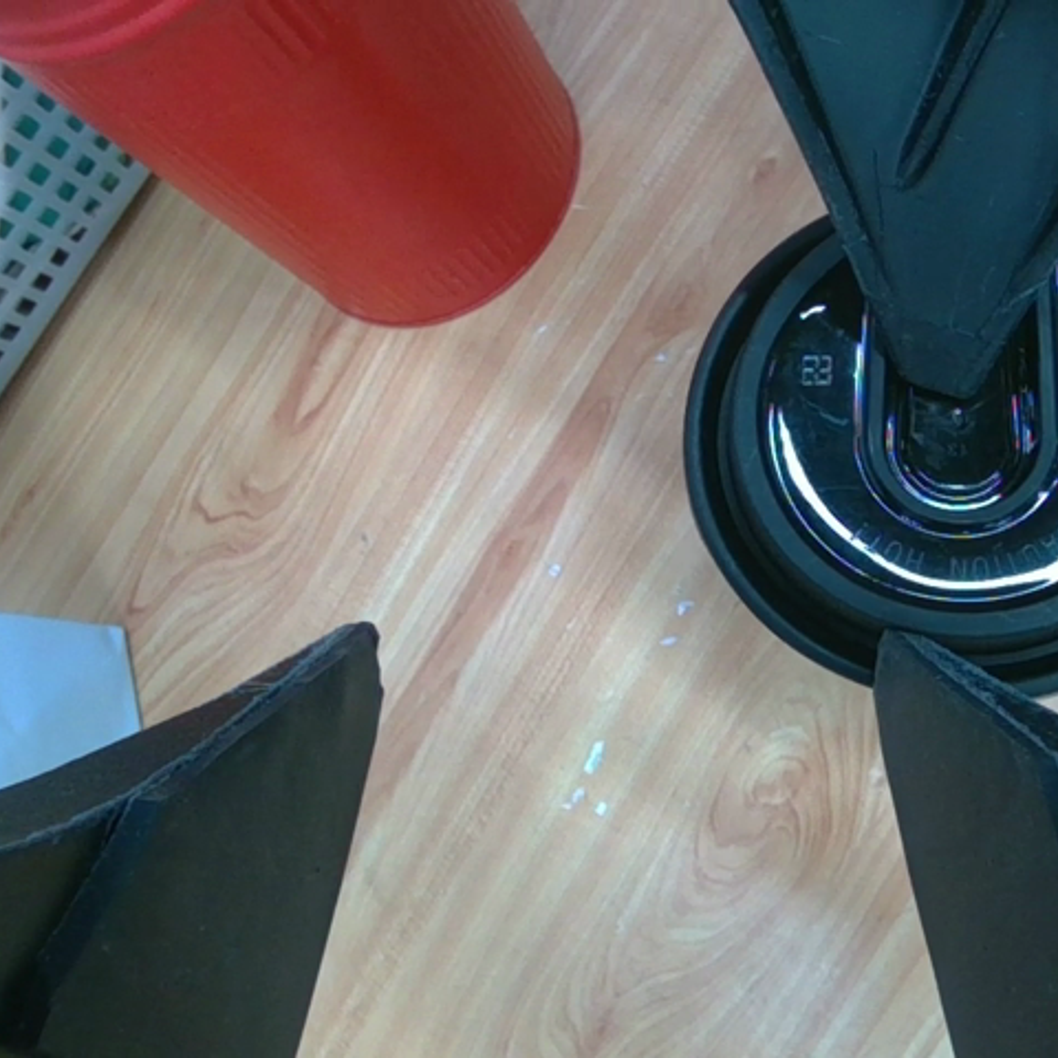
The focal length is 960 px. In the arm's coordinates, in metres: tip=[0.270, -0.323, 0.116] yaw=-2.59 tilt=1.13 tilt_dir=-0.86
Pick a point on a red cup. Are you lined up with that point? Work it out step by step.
Red cup: pixel (355, 122)
Where the gripper would land if it went straight down: (761, 700)
Error right in the image ~ -0.076 m
Error up in the image ~ 0.127 m
Image right, in the arm's axes = (cos(yaw), sin(yaw)) = (cos(-2.59), sin(-2.59)) = (-0.852, -0.524)
Image up, in the arm's axes = (-sin(yaw), cos(yaw)) = (0.524, -0.852)
Move = error right * image right + error up * image up = -0.076 * (-0.852, -0.524) + 0.127 * (0.524, -0.852) = (0.131, -0.068) m
New position = tip + move = (0.270, -0.323) + (0.131, -0.068) = (0.401, -0.391) m
Distance to move = sqrt(0.131**2 + (-0.068)**2) = 0.148 m
Lined up (within 0.02 m)? 0.148 >= 0.02, so no
